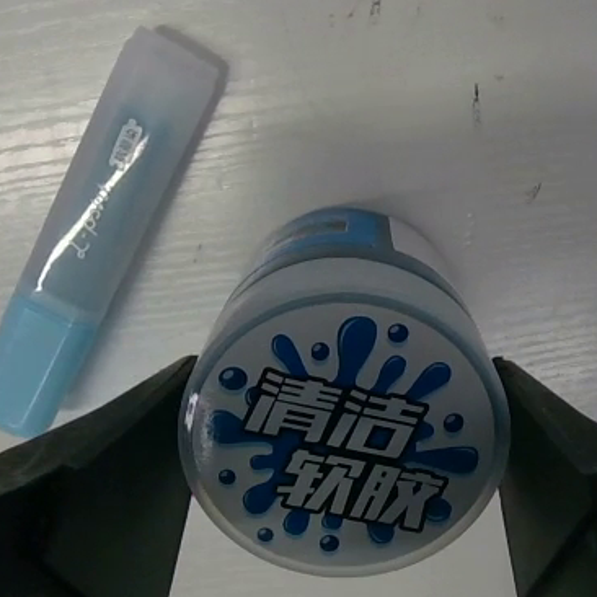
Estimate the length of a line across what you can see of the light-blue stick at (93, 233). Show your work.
Actual span ≈ 2.4 cm
Edge pixels: (48, 213), (136, 253)
Apparent span = √((136 - 48)² + (253 - 213)²) = 97 px
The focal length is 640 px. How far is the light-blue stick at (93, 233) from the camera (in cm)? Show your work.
Distance from the camera = focal length · actual span / apparent span = 640 · 2.4 / 97 = 15.8 cm
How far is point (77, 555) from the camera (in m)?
0.083
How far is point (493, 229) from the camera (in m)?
0.181
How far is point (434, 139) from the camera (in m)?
0.173
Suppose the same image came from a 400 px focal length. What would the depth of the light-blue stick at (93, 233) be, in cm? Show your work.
Distance from the camera = focal length · actual span / apparent span = 400 · 2.4 / 97 = 9.9 cm
